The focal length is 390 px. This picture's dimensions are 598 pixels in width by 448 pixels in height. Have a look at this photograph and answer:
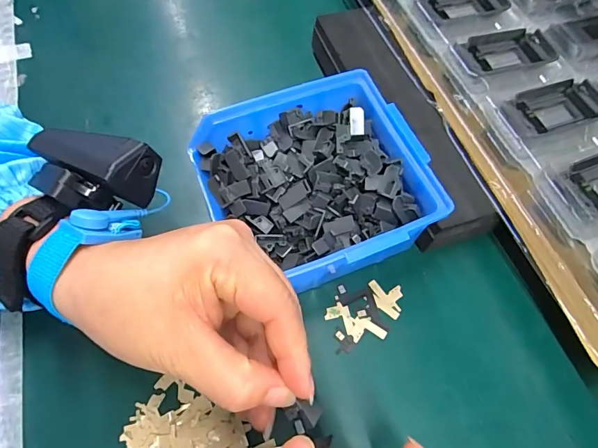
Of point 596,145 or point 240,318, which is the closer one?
point 240,318

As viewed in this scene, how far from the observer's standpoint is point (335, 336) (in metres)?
0.255

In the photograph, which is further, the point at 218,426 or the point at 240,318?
the point at 218,426

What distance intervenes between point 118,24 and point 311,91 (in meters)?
0.251

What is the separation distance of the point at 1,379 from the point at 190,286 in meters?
0.174

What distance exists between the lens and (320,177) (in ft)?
0.858

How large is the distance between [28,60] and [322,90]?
286mm

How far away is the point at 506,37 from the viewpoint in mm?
305

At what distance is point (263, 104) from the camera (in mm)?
260

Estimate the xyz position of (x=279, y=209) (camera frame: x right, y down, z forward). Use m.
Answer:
(-0.013, -0.010, 0.263)

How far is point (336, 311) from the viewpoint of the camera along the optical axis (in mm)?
261

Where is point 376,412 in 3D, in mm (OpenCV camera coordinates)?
(47, 114, 235)

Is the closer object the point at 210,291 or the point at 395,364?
the point at 210,291

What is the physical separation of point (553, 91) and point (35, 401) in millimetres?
397

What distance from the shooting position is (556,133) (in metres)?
0.261

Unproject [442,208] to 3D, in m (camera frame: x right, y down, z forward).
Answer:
(0.083, -0.009, 0.226)

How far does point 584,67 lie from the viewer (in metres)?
0.291

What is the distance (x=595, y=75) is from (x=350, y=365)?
27.7cm

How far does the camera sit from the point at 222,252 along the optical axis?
0.518 ft

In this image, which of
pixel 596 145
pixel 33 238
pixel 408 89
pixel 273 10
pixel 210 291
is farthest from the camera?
pixel 273 10

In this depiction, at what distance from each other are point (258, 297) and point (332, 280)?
0.392 ft

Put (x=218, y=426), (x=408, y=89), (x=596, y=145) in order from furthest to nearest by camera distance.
(x=408, y=89) → (x=596, y=145) → (x=218, y=426)

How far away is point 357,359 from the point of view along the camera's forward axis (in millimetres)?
249
